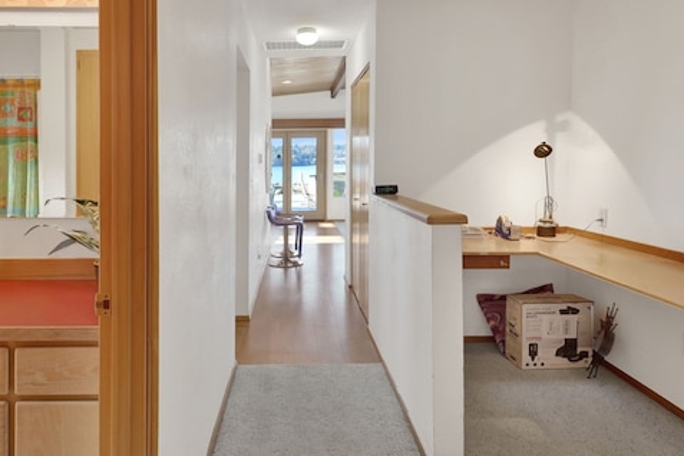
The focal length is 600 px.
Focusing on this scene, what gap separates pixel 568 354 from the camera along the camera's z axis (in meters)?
3.69

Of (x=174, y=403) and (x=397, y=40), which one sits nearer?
(x=174, y=403)

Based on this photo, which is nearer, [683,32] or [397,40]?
[683,32]

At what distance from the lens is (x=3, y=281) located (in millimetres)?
1938

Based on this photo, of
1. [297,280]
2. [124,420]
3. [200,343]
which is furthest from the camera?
[297,280]

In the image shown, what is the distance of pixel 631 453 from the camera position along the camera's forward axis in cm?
254

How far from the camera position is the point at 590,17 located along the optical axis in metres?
3.89

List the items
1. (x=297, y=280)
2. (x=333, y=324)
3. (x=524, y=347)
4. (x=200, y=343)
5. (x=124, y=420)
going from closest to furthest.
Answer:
(x=124, y=420), (x=200, y=343), (x=524, y=347), (x=333, y=324), (x=297, y=280)

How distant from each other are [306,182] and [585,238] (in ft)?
33.0

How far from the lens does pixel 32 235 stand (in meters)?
2.00

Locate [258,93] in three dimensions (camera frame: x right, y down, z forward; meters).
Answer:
(-0.78, -1.24, 5.57)

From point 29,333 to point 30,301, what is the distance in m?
0.29

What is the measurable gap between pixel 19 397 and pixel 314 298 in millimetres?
4143

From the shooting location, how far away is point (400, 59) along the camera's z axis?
162 inches

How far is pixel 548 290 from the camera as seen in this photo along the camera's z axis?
414 cm

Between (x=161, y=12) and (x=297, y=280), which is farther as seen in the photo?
(x=297, y=280)

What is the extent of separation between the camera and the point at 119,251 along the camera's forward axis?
1.36 metres

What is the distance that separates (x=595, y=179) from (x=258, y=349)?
7.87 feet

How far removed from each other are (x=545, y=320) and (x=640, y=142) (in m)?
1.14

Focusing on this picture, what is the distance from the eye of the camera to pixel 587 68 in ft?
12.8

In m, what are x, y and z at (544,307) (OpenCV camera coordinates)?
(1.21, 0.48, 3.65)

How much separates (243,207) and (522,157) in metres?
2.12

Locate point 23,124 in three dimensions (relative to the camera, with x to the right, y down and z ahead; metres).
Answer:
(-1.13, -0.37, 2.06)
